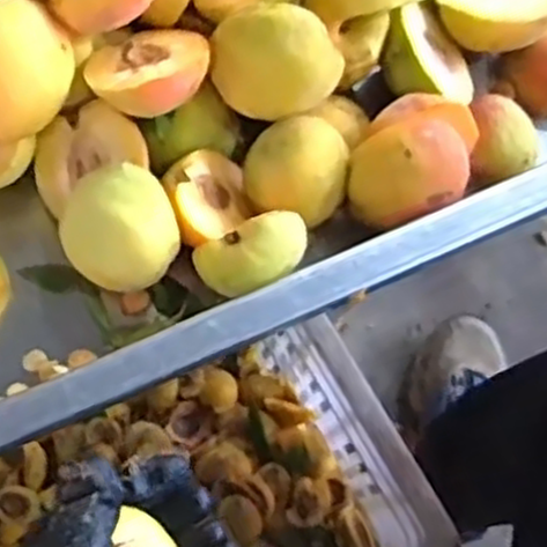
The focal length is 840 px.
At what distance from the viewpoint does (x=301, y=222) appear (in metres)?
0.436

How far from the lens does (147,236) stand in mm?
419

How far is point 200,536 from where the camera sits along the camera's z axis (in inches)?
14.11

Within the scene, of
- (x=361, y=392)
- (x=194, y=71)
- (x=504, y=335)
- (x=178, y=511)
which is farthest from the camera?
(x=504, y=335)

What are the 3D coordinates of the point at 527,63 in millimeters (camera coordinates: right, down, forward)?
(142, -118, 524)

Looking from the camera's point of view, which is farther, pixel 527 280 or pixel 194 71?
pixel 527 280

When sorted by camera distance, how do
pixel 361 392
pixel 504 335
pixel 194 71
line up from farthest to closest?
1. pixel 504 335
2. pixel 361 392
3. pixel 194 71

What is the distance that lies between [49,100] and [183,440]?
0.343 metres

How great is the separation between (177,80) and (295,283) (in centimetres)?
11.3

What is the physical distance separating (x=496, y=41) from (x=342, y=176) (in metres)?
0.125

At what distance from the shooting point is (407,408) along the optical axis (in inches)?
33.93

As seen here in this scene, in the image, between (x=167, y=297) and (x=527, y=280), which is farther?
(x=527, y=280)

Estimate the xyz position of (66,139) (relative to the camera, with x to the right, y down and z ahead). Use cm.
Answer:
(-11.0, -7.1, 44.4)

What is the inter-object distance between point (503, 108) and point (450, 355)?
15.16 inches

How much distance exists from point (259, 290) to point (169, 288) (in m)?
0.065

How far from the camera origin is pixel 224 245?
41.8 centimetres

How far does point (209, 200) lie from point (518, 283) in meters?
0.567

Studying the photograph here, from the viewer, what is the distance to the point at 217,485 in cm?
62.8

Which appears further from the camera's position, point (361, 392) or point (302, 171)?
point (361, 392)

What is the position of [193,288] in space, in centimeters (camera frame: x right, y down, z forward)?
(-4.4, 0.9, 46.0)

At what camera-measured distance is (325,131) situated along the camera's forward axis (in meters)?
0.447

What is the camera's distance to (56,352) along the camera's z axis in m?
0.435

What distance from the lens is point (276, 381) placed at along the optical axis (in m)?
0.710
